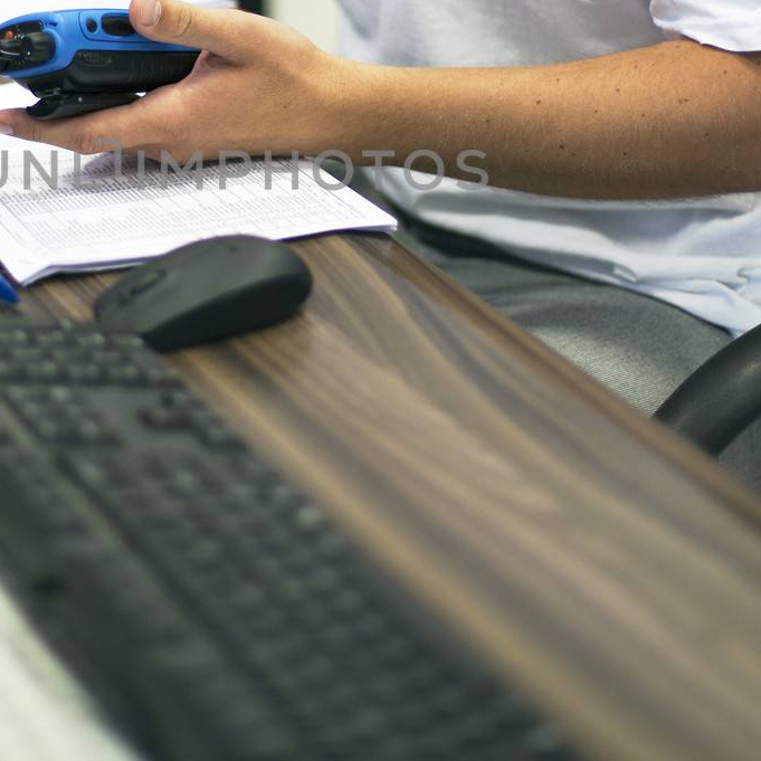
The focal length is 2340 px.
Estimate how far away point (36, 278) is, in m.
1.183
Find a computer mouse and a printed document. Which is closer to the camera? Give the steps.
Computer mouse: pixel (208, 292), depth ≈ 112.0 cm
Printed document: pixel (106, 193), depth ≈ 128.0 cm
Comparison: 112.0 < 128.0
Answer: computer mouse
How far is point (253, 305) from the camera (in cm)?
112.9
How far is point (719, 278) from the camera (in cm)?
142.5
